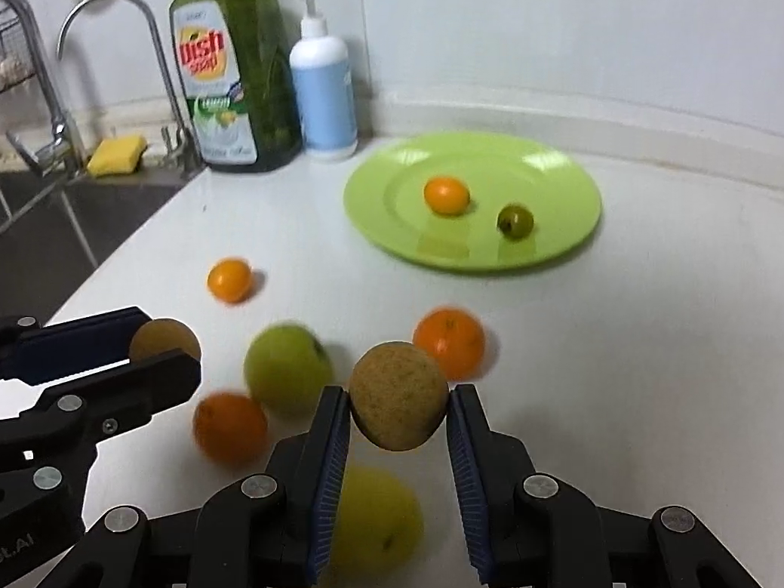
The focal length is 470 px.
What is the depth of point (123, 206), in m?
0.591
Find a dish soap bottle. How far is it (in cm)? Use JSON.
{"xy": [229, 35], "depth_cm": 38.8}
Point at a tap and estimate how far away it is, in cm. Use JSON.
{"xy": [66, 150], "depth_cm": 58.9}
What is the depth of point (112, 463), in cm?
22.7
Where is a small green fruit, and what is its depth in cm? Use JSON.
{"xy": [287, 368], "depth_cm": 23.0}
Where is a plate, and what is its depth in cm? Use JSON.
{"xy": [502, 170], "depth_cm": 44.0}
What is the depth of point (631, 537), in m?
0.065
